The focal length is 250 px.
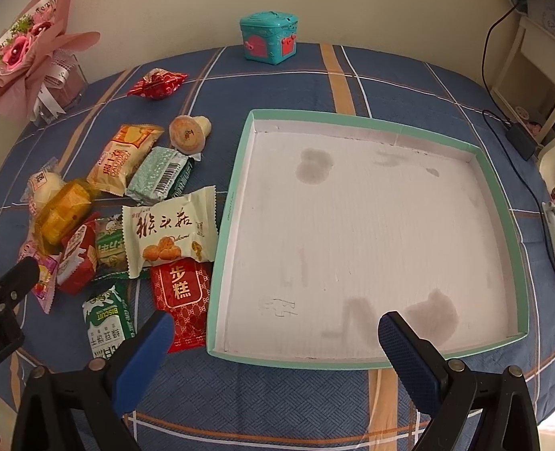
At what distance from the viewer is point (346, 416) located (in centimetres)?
13.3

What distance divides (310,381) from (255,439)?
62mm

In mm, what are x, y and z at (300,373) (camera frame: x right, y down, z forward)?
(17, 105, 152)

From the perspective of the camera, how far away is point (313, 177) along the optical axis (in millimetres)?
227

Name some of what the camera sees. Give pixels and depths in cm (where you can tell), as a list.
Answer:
- cloth (289, 406): 13.8 cm
- tray (501, 206)
- little box (268, 38): 30.2 cm

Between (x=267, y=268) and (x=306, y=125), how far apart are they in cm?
15.6

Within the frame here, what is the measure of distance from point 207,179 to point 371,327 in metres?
0.199

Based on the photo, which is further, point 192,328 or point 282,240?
point 282,240

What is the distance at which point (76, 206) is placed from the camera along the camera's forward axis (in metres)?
0.198

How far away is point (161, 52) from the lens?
42.1 centimetres

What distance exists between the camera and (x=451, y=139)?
228 mm

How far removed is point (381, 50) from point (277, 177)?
450 mm

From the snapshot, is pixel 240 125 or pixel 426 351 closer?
pixel 426 351

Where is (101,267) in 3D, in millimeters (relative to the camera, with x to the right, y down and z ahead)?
(-156, 35, 175)

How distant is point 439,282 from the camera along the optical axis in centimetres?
17.8

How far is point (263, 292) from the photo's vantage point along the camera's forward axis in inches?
7.09

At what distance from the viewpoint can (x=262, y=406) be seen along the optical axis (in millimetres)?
139

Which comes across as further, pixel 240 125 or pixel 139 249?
pixel 240 125
